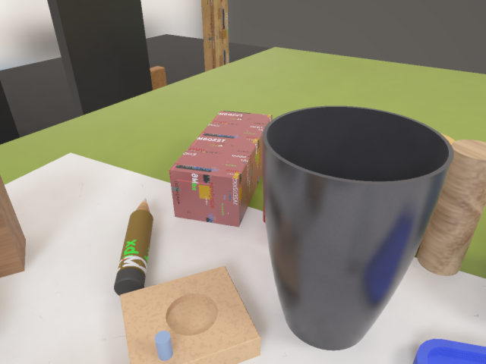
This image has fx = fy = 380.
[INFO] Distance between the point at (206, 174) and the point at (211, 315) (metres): 0.108 meters
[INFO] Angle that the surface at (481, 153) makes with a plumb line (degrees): 90 degrees
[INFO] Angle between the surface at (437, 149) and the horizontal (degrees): 89 degrees
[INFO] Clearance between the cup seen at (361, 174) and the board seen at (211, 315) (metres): 0.019 meters
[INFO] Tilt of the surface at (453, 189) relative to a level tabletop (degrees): 90 degrees
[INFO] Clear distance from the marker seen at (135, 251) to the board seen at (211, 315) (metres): 0.007 meters
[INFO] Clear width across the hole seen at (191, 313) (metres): 0.029 meters
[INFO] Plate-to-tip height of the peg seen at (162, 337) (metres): 0.013 meters
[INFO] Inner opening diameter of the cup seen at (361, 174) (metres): 0.079 meters
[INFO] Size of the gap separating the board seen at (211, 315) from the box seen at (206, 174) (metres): 0.060 meters
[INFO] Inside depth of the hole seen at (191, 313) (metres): 0.005 meters
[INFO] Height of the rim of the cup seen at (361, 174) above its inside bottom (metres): 0.114 meters
